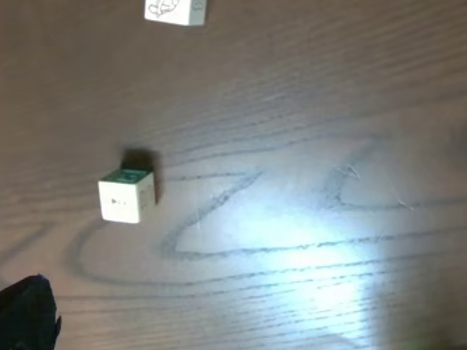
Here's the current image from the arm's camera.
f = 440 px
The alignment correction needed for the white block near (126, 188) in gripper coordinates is 97 millimeters to the left and 85 millimeters down.
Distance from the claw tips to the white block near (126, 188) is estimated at 236 millimeters.
